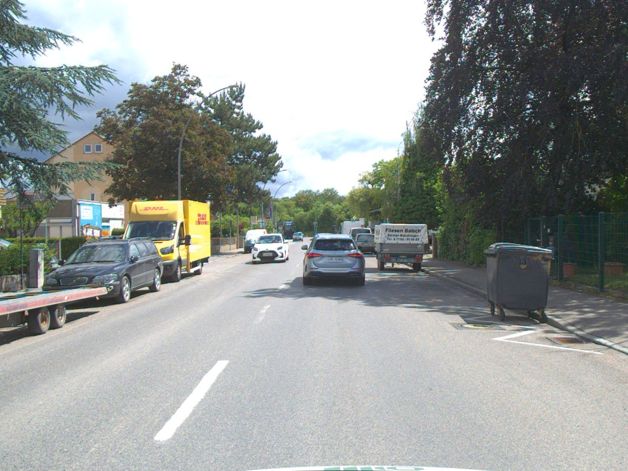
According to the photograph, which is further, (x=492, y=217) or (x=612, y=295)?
(x=492, y=217)

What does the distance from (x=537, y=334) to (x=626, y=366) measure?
2459mm

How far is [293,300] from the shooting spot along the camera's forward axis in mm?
14382

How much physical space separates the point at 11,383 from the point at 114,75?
1050 cm

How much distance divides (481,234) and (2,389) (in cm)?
2071

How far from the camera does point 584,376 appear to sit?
6770 millimetres

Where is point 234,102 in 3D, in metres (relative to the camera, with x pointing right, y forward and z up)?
(-6.39, 51.16, 10.19)

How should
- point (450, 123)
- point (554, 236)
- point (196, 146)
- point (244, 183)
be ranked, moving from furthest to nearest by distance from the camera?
1. point (244, 183)
2. point (196, 146)
3. point (450, 123)
4. point (554, 236)

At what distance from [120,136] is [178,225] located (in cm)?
2130

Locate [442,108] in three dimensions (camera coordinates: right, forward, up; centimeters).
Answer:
(378, 1855, 358)

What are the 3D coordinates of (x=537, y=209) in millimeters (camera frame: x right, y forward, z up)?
(7646, 21425, 857)

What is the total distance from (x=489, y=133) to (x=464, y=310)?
9.48 m

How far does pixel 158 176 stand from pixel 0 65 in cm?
2590

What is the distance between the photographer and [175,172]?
136ft

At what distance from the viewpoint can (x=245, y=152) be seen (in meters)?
48.6

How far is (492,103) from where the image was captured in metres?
19.1

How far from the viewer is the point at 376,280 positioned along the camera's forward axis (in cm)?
1995

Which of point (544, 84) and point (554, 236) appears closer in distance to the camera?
point (544, 84)

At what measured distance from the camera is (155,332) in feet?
33.0

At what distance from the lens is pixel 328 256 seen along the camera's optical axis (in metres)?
17.3

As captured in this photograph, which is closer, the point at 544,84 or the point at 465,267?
the point at 544,84

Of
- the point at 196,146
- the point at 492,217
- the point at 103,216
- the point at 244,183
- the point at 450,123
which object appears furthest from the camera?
the point at 103,216

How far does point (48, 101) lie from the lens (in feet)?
51.9
